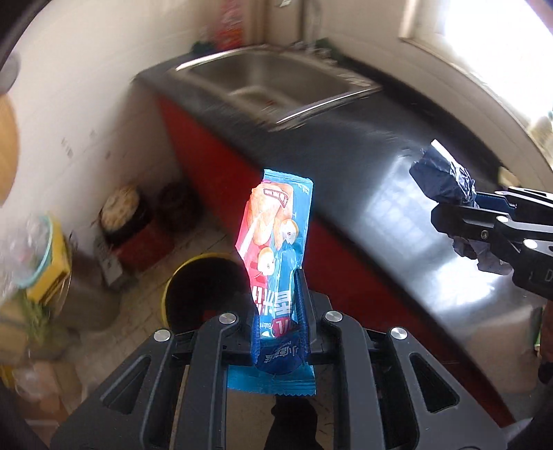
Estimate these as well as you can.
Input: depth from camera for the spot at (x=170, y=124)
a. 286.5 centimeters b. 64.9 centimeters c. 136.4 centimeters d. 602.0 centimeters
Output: b
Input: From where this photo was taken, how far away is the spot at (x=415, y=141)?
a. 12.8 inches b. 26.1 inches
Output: a
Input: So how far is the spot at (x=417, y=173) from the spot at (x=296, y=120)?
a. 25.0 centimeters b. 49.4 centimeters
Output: a
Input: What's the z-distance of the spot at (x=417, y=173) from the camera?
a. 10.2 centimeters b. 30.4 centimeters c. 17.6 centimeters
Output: a
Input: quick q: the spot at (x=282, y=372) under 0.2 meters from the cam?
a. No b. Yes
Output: b
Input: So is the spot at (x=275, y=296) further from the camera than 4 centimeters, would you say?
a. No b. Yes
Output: b
